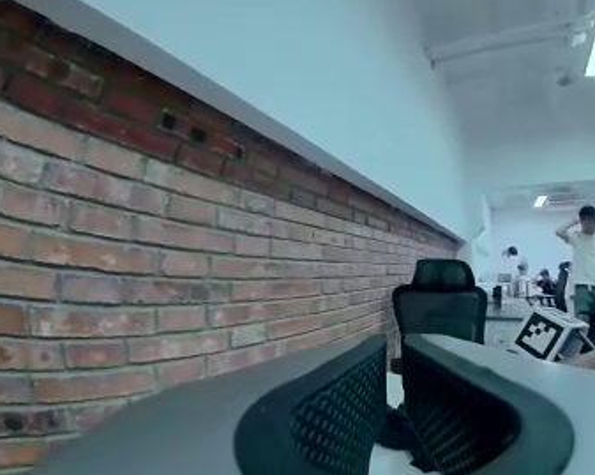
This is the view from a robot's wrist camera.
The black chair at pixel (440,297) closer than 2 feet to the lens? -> No
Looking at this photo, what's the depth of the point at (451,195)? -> 6.6 feet
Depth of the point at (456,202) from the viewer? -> 7.2 feet
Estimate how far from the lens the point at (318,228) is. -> 3.1 feet
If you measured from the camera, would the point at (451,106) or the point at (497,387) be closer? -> The point at (497,387)
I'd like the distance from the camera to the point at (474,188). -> 9.2 feet
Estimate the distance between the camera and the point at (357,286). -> 3.6 feet
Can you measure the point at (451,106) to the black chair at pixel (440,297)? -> 7.1 feet
